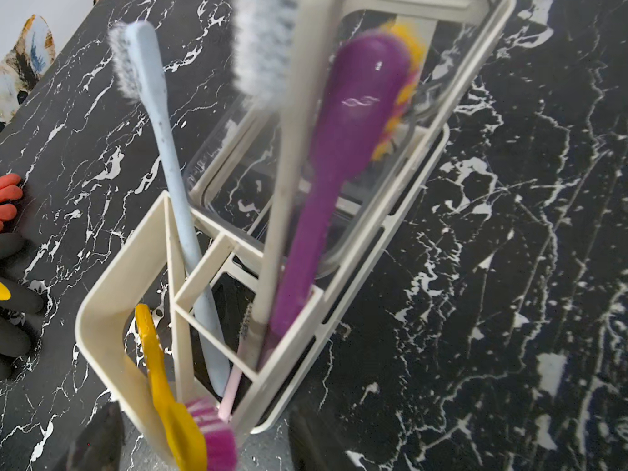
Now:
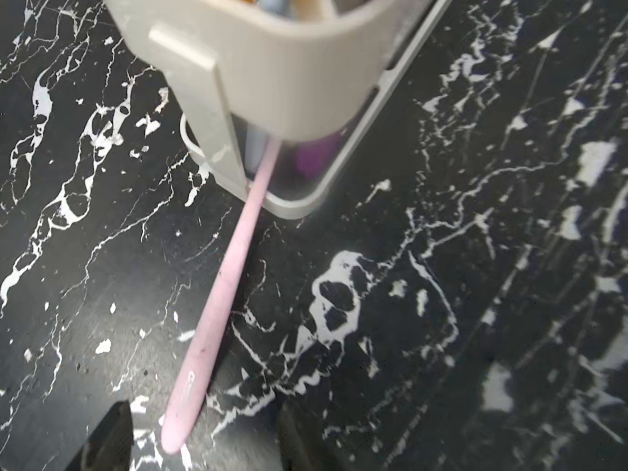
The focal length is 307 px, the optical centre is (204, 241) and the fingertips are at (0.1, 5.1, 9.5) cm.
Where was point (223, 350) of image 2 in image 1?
out of view
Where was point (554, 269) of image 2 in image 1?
out of view
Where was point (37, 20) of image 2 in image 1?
[95, 238]
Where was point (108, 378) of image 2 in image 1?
out of view
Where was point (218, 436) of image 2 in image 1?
out of view
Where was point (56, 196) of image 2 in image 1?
[107, 387]
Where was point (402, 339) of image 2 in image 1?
out of view
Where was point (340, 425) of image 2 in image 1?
out of view
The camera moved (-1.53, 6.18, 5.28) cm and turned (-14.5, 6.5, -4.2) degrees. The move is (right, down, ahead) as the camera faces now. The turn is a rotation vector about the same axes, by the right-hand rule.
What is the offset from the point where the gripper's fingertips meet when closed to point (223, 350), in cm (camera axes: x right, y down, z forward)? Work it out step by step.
Same point in image 1: out of view, so can't triangulate
Estimated depth ≈ 15.1 cm
Right of the camera ≈ 0.9 cm
Down from the camera ≈ 5.0 cm
From the fingertips = (right, down, depth) - fingertips = (0.9, 5.0, 15.1) - (0.1, 5.1, 9.5) = (0.8, -0.1, 5.6) cm
Would closing now pinch that exact spot? no
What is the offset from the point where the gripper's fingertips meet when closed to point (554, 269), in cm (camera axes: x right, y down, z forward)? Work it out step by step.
Same point in image 1: out of view, so can't triangulate
Estimated depth ≈ 12.7 cm
Right of the camera = (x - centre x) × depth / focal length = (554 - 204) × 12.7 / 307 = 14.5 cm
Down from the camera = (y - centre y) × depth / focal length = (269 - 241) × 12.7 / 307 = 1.2 cm
From the fingertips = (right, down, depth) - fingertips = (14.5, 1.2, 12.7) - (0.1, 5.1, 9.5) = (14.4, -3.9, 3.2) cm
Would closing now pinch that exact spot? no
